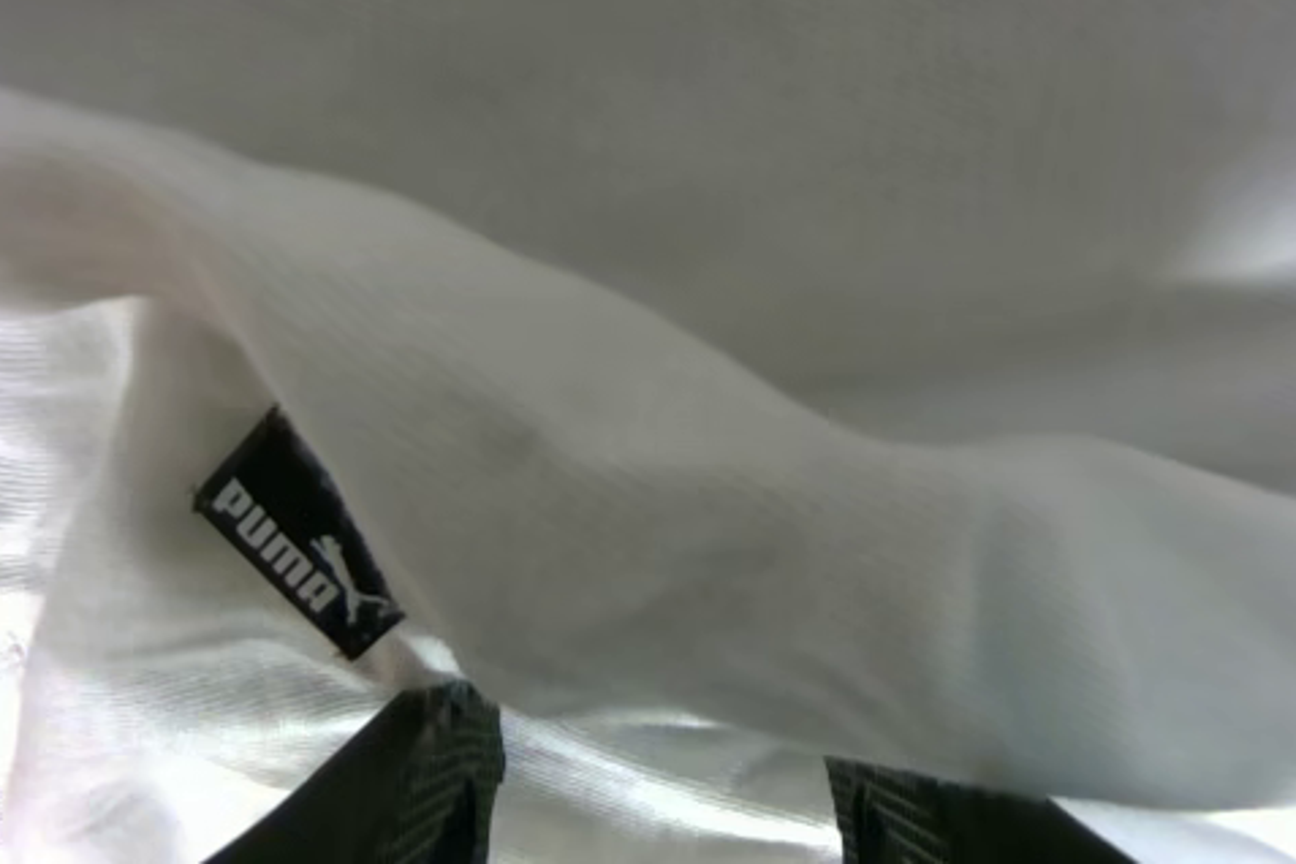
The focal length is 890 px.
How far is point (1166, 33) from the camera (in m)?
0.061
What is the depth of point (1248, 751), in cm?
7.2
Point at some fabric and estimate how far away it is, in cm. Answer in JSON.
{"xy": [906, 175], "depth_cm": 6.7}
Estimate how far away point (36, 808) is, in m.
0.096
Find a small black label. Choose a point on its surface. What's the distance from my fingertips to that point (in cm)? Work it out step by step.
Where the fingertips would meet: at (653, 689), depth ≈ 9.5 cm
Small black label: at (264, 498), depth ≈ 7.8 cm
Forward = object depth − fingertip depth = 7.8 − 9.5 = -1.7 cm
Right of the fingertips ≈ -3.4 cm
Down from the fingertips ≈ -2.3 cm
Total distance = √(forward² + right² + down²) = √((-1.7)² + (-3.4)² + (-2.3)²) = 4.4 cm
